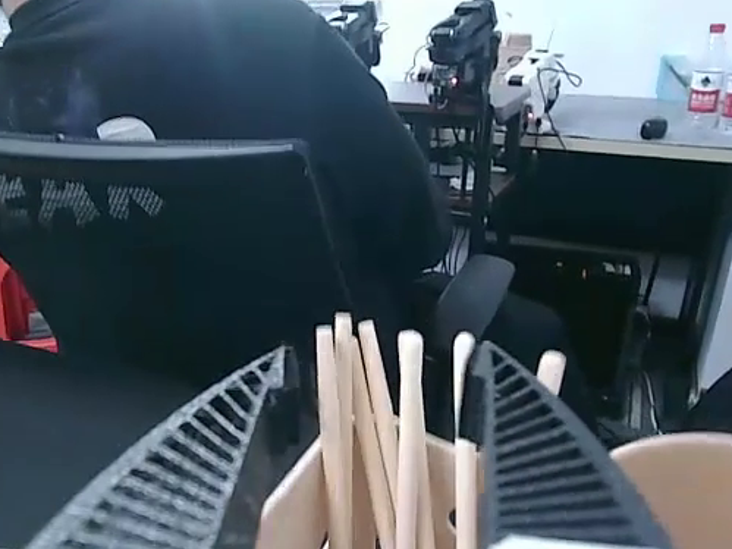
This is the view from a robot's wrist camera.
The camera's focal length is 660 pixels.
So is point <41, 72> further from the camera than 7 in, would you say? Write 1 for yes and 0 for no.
1
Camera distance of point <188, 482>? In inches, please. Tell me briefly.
That's 3.5 in.
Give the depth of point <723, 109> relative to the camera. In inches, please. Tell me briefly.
I'd estimate 36.2 in.
